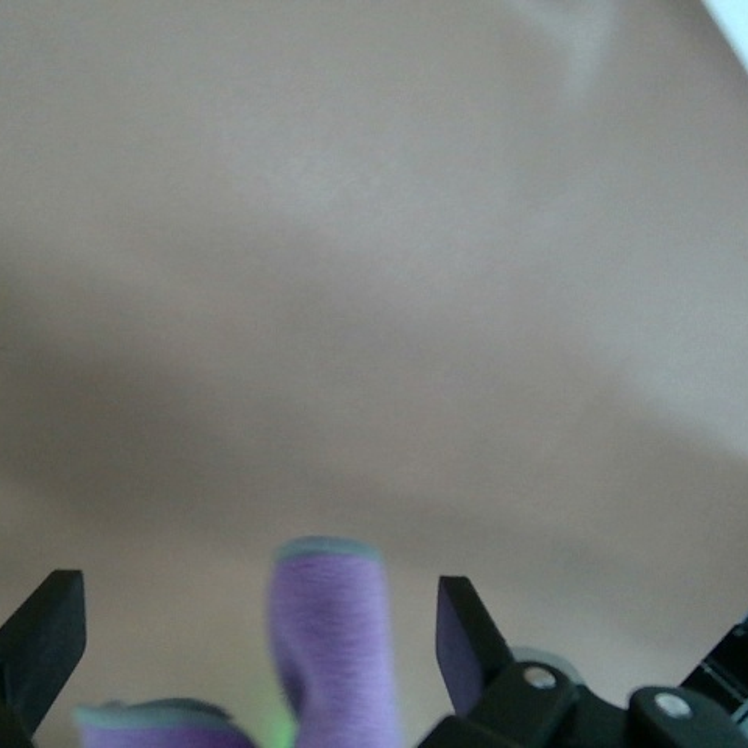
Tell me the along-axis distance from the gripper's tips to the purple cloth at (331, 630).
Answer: approximately 69 mm
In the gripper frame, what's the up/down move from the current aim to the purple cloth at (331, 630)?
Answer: 42 mm down
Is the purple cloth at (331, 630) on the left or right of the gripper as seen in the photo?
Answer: right
